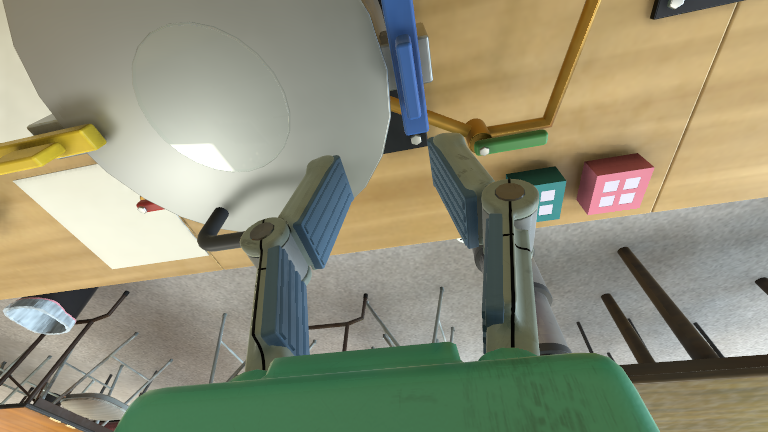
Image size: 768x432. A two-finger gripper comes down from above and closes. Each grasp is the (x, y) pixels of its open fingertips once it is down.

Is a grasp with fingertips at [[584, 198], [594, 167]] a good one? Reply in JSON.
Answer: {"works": false, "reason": "too_narrow"}

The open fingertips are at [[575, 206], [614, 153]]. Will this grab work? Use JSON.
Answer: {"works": true}

